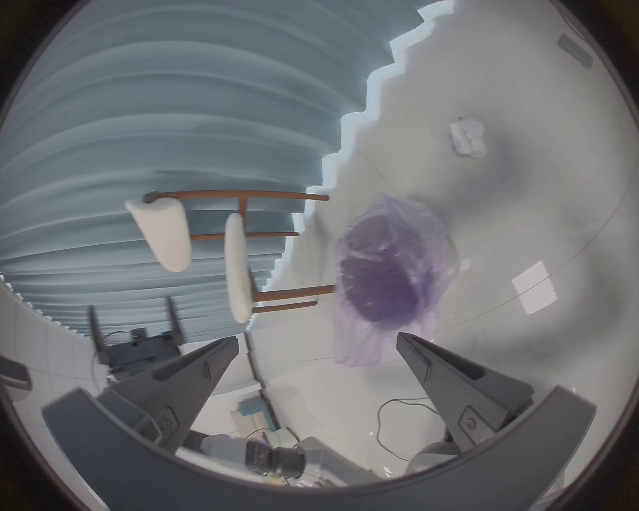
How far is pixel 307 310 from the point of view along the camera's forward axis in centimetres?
104.6

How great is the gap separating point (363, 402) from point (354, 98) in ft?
4.174

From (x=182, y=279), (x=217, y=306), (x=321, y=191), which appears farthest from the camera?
(x=217, y=306)

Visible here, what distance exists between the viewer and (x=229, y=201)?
660 millimetres

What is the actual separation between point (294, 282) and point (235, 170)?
31.00 inches

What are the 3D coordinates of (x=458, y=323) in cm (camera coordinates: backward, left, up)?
(-35.9, -36.6, -17.7)

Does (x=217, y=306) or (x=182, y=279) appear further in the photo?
(x=217, y=306)

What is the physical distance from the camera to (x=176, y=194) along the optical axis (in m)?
0.440

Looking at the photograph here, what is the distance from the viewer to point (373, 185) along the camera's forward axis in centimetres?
57.4

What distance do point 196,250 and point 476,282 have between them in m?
1.148

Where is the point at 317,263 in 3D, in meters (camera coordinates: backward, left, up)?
(-0.908, 0.008, -0.044)

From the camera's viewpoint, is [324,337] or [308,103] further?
[324,337]

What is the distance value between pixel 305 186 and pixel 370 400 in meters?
1.041

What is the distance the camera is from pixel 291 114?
0.486 meters

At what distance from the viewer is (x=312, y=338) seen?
1.033 metres

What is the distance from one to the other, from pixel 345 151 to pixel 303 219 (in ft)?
1.478

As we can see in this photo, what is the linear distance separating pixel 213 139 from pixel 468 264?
0.846 metres

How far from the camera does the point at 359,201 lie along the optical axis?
2.086ft

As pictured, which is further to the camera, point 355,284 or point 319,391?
point 319,391

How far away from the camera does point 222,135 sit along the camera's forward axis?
0.464 m

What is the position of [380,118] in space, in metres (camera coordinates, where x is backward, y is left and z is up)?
(-0.496, -0.221, 0.488)

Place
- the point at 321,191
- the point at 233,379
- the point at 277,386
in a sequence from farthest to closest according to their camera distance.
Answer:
the point at 233,379 → the point at 277,386 → the point at 321,191

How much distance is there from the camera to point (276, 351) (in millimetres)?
1697
